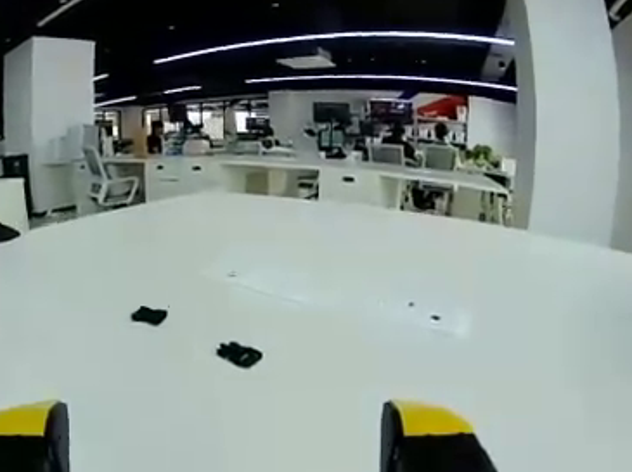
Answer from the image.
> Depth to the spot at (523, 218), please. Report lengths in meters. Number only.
2.260
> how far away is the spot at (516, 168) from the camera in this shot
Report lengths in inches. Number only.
99.9
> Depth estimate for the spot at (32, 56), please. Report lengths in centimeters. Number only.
317.0
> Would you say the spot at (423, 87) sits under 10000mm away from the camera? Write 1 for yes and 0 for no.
1
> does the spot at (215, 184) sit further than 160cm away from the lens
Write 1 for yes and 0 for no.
1
